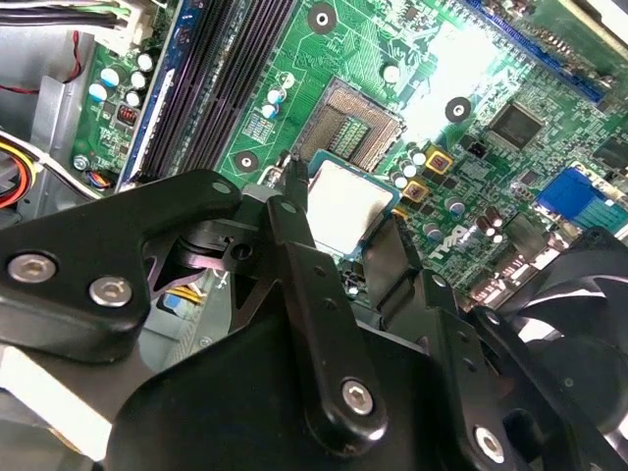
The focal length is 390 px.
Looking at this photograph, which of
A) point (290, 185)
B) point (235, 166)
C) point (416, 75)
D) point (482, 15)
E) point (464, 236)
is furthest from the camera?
point (464, 236)

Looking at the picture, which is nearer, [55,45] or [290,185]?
[290,185]

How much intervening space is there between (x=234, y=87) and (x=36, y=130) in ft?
0.35

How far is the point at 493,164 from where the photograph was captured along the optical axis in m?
0.20

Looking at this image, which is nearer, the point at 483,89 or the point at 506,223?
the point at 483,89

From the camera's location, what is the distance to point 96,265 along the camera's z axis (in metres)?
0.07

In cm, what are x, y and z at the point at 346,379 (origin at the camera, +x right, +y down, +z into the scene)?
(0.6, 2.4, 6.5)

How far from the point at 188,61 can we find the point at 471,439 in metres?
0.17

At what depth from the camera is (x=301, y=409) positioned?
0.06 metres

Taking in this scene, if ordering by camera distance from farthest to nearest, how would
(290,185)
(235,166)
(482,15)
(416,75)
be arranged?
(235,166) → (416,75) → (482,15) → (290,185)

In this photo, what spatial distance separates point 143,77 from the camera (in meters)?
0.17

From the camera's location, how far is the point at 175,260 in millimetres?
103

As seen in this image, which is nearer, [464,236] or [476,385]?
[476,385]

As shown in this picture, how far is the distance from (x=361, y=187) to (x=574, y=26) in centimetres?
7.9

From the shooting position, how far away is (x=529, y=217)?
0.21m

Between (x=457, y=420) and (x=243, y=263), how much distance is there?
6.6cm

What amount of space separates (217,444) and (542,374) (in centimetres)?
9.0

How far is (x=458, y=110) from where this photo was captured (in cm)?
18.3

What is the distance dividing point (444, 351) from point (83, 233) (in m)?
0.08

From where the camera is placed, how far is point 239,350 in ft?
0.22

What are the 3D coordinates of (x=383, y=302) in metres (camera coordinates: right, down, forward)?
(0.024, 0.024, 0.133)

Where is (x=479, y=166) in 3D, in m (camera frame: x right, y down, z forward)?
(0.085, -0.034, 0.198)

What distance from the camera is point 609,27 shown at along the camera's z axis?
0.10 metres
